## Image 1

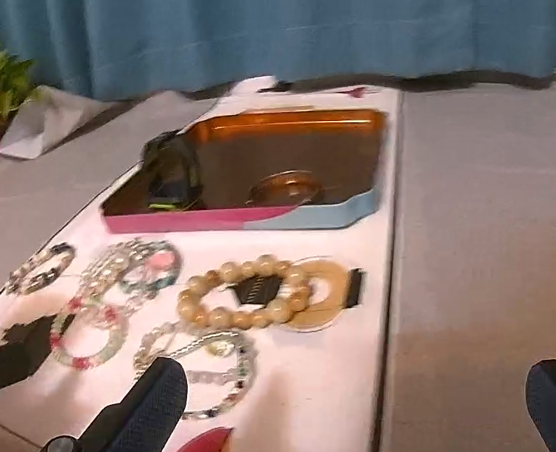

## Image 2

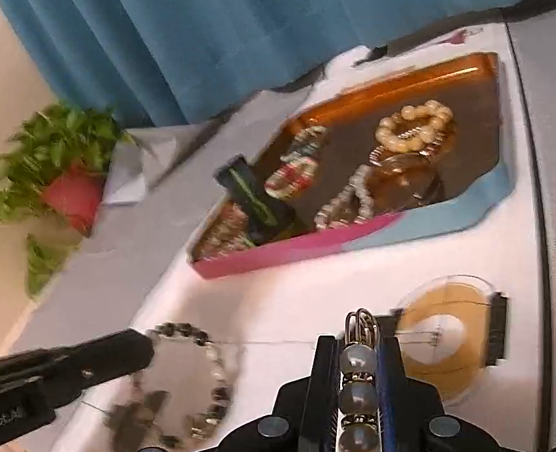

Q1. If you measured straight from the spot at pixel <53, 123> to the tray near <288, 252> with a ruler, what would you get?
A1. around 71 cm

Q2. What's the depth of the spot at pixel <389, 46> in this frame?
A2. around 60 cm

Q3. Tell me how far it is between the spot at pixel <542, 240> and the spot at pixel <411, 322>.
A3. around 7 cm

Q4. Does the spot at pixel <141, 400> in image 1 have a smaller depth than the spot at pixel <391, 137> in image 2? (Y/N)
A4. Y

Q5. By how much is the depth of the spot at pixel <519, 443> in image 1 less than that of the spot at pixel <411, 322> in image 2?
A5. 4 cm

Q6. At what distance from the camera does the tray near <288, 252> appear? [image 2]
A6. around 25 cm

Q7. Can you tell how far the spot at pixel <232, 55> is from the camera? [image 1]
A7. around 72 cm

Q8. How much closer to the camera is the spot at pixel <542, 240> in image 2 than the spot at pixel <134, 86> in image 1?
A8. 65 cm

